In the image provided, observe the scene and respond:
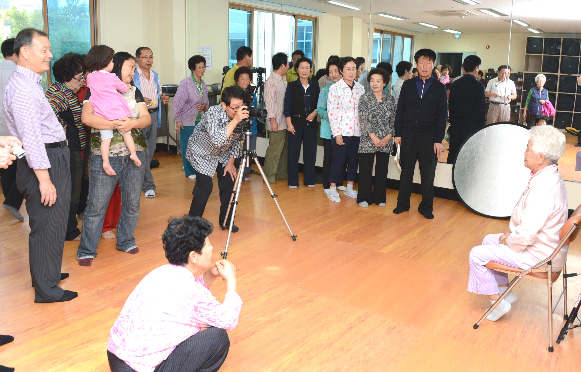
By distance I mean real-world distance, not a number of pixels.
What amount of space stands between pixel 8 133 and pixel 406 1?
455 centimetres

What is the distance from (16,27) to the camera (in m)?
5.74

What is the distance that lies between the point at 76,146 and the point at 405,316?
9.25 ft

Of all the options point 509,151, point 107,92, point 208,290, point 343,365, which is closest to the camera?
point 208,290

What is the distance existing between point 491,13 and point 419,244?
2.77m

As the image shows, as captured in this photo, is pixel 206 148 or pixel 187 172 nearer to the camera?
pixel 206 148

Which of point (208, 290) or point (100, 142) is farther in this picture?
point (100, 142)

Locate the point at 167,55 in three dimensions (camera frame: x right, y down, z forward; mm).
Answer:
(-1962, -2074, 7250)

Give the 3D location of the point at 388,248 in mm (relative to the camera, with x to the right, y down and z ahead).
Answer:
(823, 521, 3822)

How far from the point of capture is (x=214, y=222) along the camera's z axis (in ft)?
14.4

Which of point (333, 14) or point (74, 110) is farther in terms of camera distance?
point (333, 14)

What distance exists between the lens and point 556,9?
452 centimetres

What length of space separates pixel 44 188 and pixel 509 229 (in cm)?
265

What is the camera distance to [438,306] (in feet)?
9.37

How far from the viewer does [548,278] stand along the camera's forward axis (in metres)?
2.38

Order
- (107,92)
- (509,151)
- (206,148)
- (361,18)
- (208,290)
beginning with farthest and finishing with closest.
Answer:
(361,18)
(509,151)
(206,148)
(107,92)
(208,290)

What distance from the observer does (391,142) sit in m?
4.90

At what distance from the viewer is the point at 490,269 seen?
8.63ft

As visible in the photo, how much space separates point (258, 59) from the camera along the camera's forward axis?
698cm

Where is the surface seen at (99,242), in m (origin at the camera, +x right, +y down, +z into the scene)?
(-1.58, 0.47, 3.75)

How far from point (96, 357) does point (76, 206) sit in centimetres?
194

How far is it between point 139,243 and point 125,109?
1.18 m

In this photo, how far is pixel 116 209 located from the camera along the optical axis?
161 inches
